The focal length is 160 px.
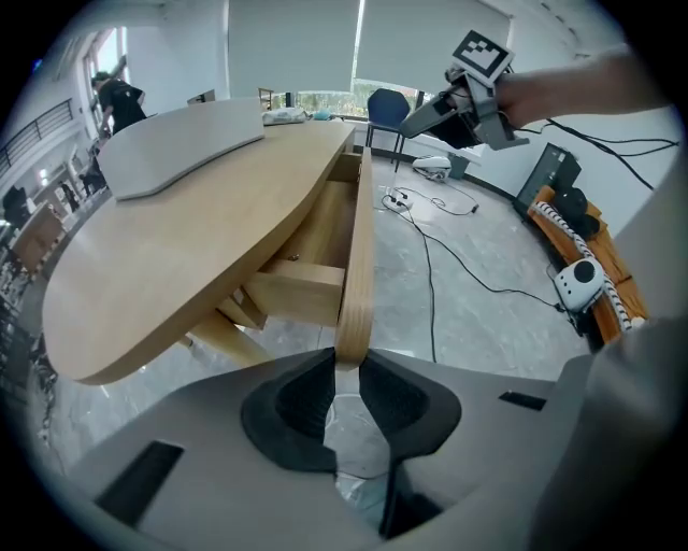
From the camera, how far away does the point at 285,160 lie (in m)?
0.154

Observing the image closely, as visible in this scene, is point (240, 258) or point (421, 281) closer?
point (240, 258)

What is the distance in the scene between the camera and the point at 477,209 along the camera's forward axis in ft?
3.958

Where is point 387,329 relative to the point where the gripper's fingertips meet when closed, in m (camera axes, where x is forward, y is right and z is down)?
(0.393, 0.131, 0.141)

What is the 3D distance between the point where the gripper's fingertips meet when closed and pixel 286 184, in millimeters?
132

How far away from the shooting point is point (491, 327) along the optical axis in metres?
0.520

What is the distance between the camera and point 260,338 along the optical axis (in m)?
0.453

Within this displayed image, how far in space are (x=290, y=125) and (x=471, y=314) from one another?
989 millimetres

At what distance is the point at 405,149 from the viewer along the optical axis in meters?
1.708

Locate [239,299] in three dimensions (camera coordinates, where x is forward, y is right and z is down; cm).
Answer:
(12.3, -9.0, 2.5)

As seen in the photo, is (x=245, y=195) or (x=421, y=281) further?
(x=421, y=281)

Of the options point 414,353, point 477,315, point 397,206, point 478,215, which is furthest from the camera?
point 478,215

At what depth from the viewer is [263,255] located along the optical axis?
0.082 m

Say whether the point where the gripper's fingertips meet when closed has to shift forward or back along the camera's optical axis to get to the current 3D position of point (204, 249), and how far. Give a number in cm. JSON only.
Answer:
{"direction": "back", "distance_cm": 4.2}

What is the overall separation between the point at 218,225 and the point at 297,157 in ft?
0.441

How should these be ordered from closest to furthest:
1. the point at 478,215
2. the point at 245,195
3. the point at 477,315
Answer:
the point at 245,195 → the point at 477,315 → the point at 478,215

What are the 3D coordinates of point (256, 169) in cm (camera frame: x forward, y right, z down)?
(13.5, -8.8, -10.1)

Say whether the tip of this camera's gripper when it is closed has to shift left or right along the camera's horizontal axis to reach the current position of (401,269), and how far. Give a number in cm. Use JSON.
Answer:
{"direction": "right", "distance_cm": 23.2}

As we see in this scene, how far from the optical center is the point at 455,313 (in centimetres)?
55.4

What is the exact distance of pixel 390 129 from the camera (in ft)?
3.871

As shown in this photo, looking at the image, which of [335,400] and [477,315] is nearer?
[335,400]

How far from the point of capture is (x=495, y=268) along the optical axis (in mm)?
740

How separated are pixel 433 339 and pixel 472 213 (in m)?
1.231

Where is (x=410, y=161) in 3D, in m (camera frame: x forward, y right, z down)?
(1.815, 0.855, -1.419)

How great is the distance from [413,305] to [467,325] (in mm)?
240

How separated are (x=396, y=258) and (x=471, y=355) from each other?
0.490 meters

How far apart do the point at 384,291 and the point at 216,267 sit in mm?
577
